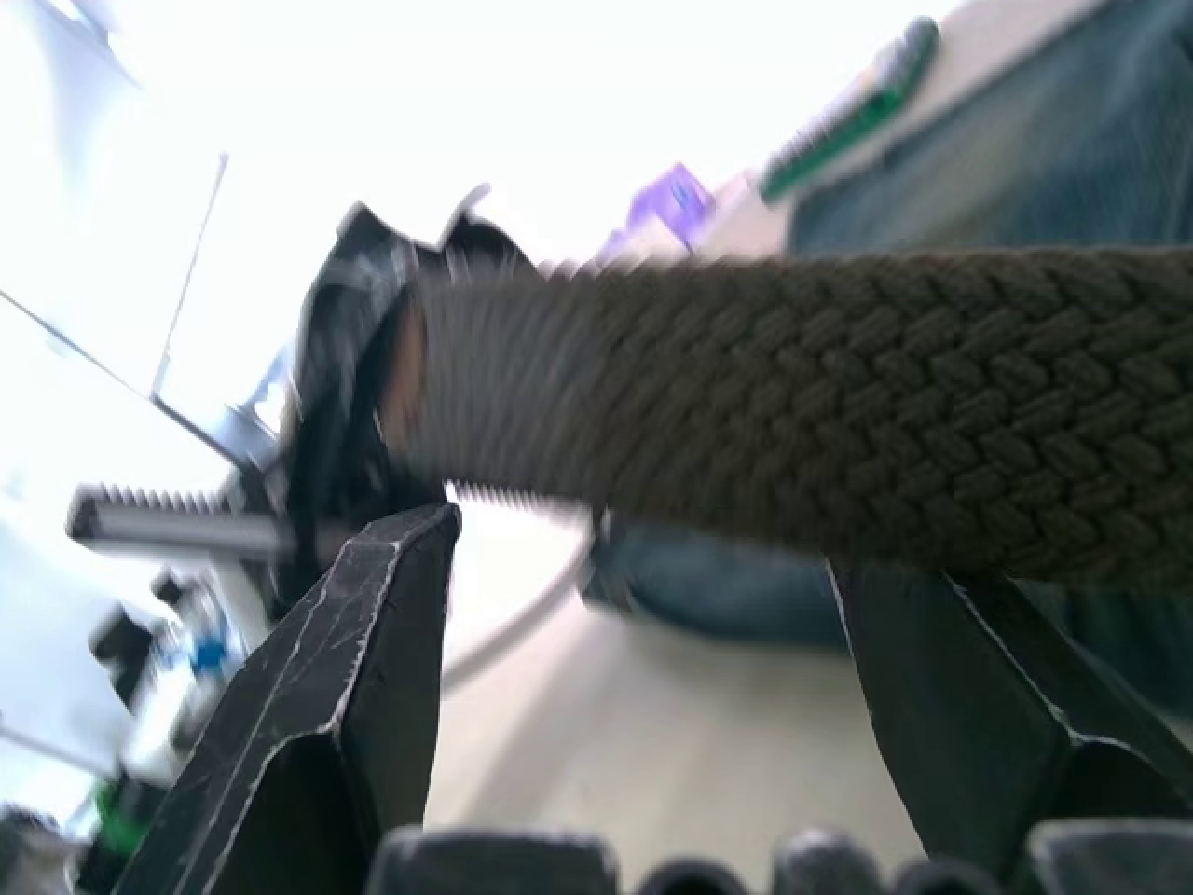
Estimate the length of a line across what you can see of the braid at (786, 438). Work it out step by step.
Physical size: about 2.8 cm
Opposite edges: (786, 263), (786, 543)
Apparent size = 543 - 263 = 280 px
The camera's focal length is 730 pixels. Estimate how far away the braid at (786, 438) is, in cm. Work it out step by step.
Distance = focal length * physical size / apparent size = 730 * 2.8 / 280 = 7.3 cm
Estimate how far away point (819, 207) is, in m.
0.499
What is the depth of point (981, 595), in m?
0.068
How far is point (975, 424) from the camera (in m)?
0.065
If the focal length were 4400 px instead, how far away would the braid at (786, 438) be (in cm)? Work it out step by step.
Distance = focal length * physical size / apparent size = 4400 * 2.8 / 280 = 44.0 cm
